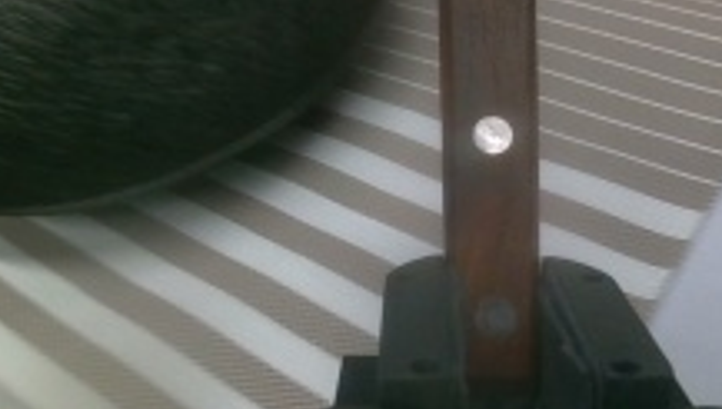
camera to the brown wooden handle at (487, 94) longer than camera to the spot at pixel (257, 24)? No.
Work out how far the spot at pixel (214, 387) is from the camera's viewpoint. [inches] 8.0
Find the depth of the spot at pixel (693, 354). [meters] 0.172
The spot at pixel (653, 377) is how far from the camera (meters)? 0.067
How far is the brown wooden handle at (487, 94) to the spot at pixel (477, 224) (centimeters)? 1.6
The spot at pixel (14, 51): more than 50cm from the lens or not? No.
